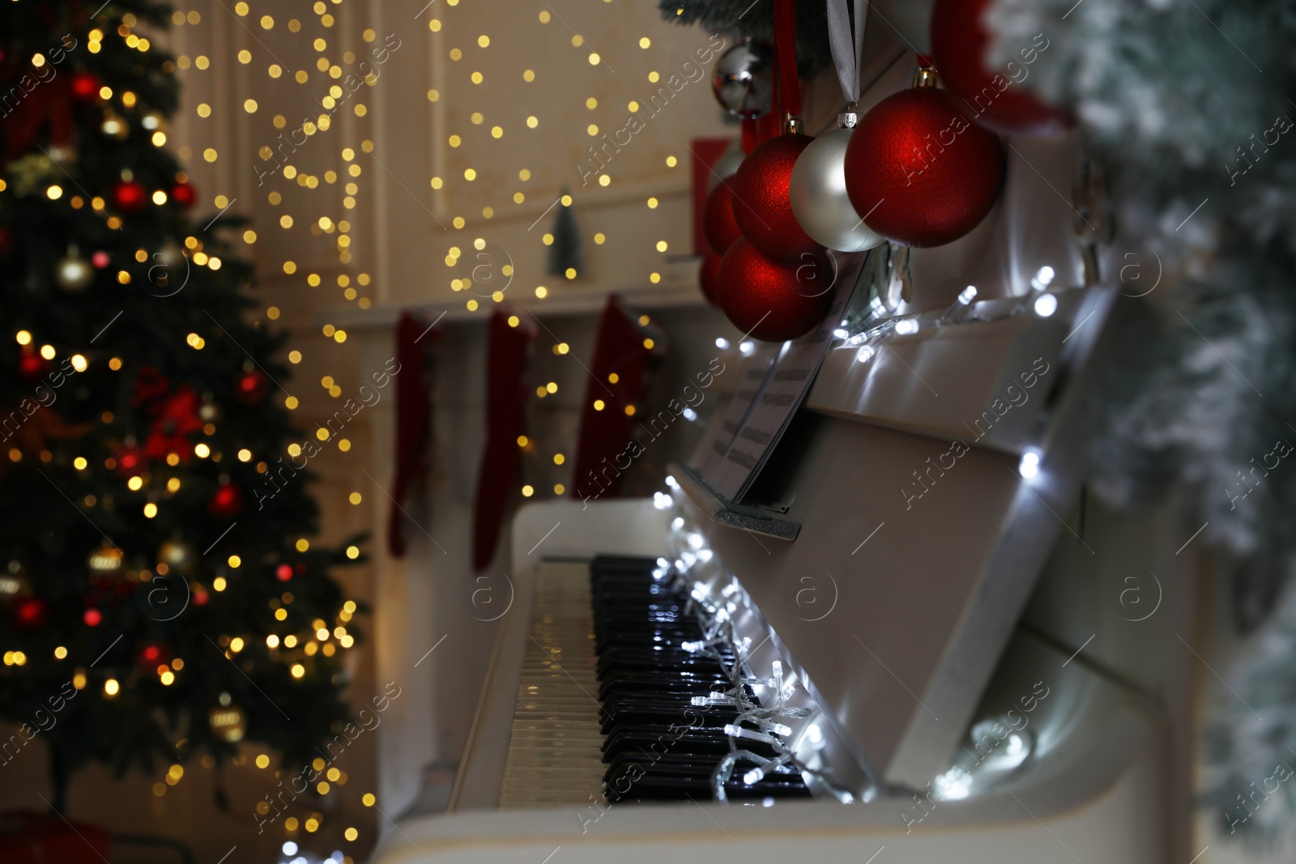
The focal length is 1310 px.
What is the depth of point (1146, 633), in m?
0.805
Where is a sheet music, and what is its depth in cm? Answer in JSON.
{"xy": [781, 394], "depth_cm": 136.1}
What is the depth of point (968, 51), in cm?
83.3
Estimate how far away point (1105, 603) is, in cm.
84.1
